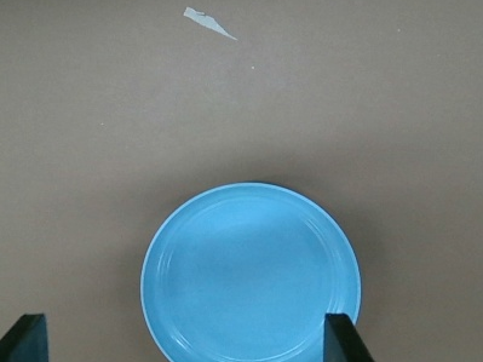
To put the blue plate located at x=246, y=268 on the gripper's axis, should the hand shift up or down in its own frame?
Move the gripper down.
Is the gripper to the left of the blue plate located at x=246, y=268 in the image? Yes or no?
Yes.
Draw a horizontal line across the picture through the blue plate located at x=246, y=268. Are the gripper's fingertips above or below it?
The gripper's fingertips appear below the blue plate located at x=246, y=268 in the picture.
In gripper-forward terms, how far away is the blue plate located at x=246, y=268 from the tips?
Close to 27.0 centimetres.
